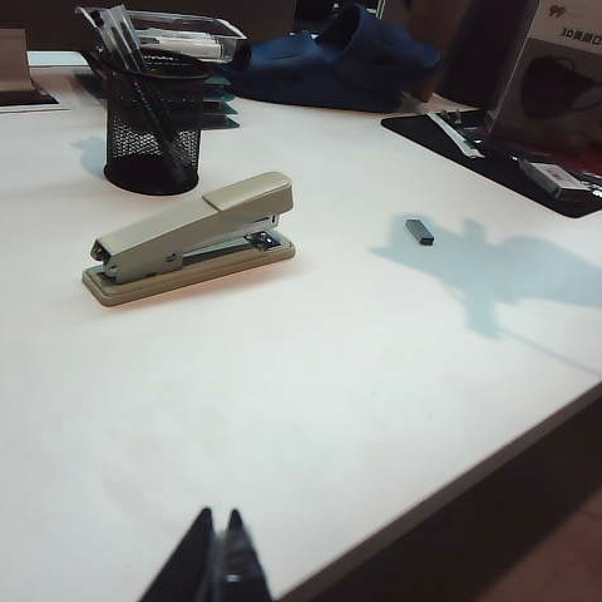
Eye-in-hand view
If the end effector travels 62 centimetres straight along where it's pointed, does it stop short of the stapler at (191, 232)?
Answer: no
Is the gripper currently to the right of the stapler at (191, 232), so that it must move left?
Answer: yes
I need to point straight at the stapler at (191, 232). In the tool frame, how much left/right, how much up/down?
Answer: left by 4.8 centimetres / down by 6.2 centimetres
